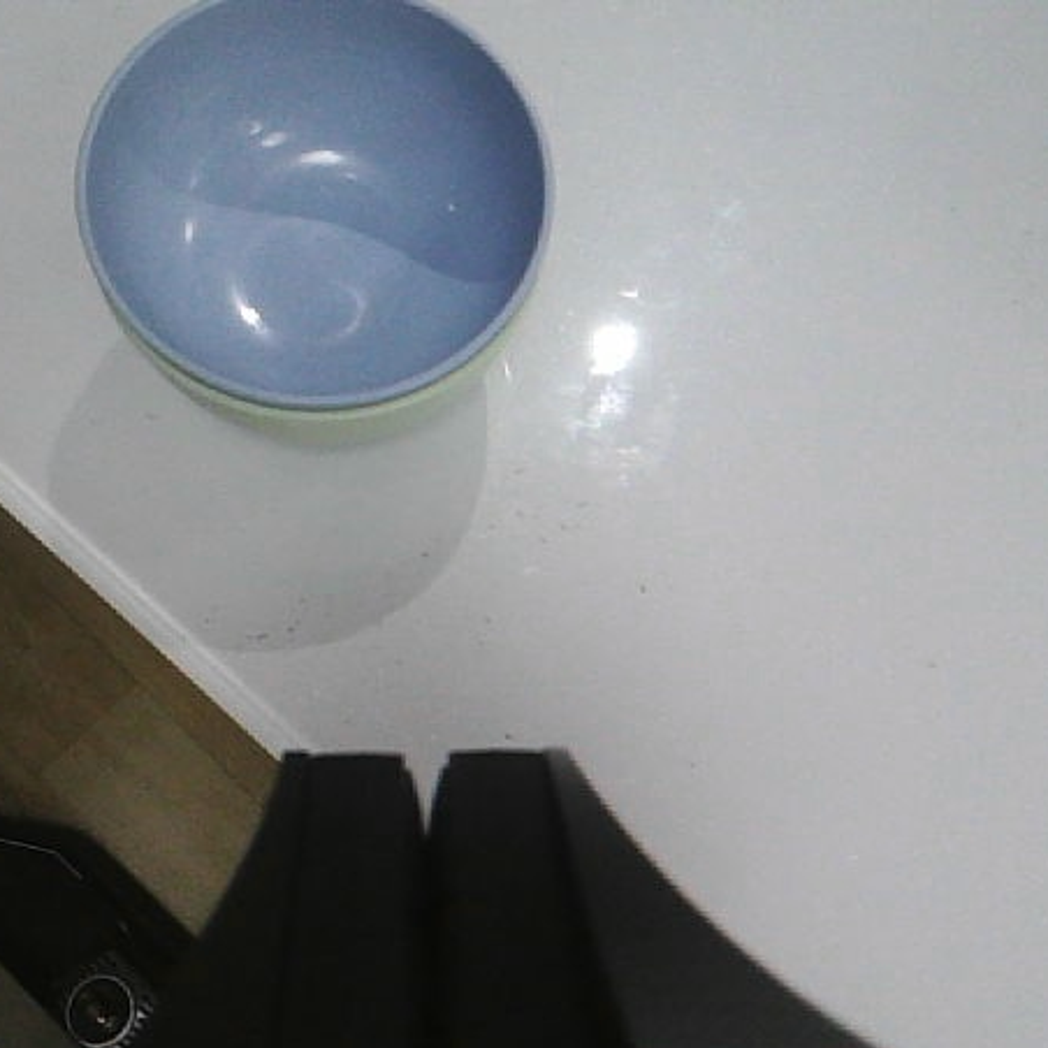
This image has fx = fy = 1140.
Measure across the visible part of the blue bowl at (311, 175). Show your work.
Real size ~ 13.7 cm
Edge pixels: (77, 205), (546, 205)
Size in pixels = 546 - 77 = 469 px
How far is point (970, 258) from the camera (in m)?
0.423
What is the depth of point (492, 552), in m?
0.373
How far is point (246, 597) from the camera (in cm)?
36.4
